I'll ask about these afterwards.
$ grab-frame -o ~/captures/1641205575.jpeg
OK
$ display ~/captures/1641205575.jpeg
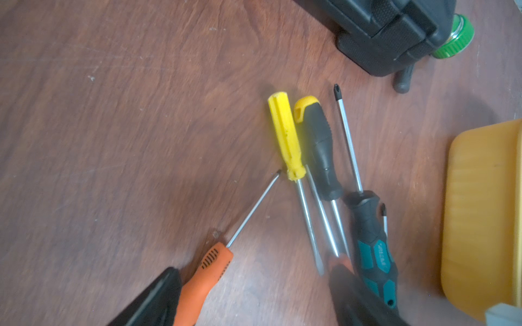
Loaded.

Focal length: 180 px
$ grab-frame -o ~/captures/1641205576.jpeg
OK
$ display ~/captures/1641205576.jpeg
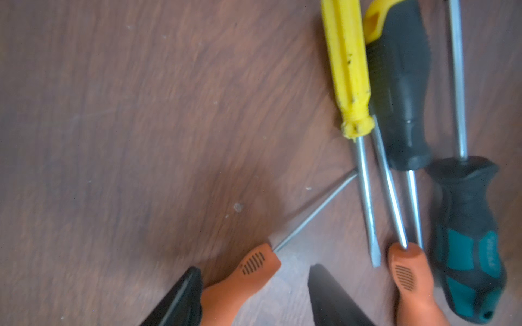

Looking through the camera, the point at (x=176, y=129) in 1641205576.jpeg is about 4 inches away.
